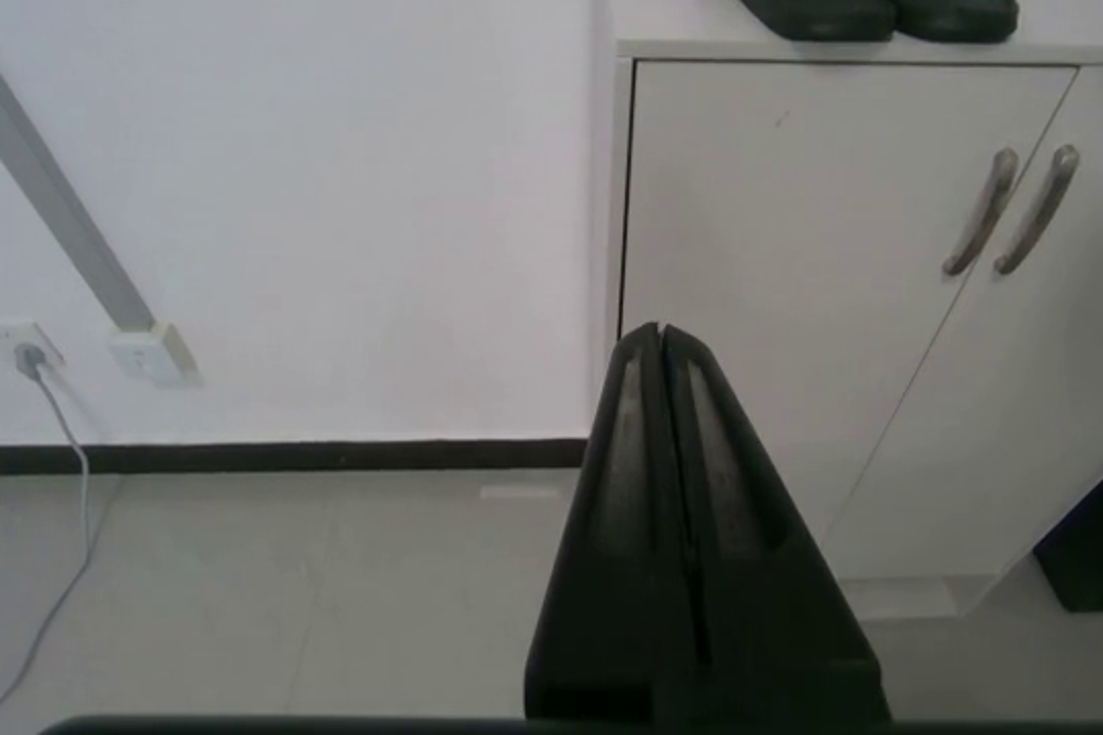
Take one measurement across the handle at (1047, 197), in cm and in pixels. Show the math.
Physical size ≈ 8.5 cm
Edge pixels: (1005, 274), (1075, 147)
Size in the image = √((1075 - 1005)² + (274 - 147)²) = 145 px
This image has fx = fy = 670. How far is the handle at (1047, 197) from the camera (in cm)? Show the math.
Distance from the camera = focal length · physical size / size in the image = 670 · 8.5 / 145 = 39.3 cm
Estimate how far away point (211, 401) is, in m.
0.85
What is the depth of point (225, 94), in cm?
58.1
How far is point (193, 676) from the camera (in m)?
0.78
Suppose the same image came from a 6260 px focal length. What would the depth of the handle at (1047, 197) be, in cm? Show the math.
Distance from the camera = focal length · physical size / size in the image = 6260 · 8.5 / 145 = 367.0 cm
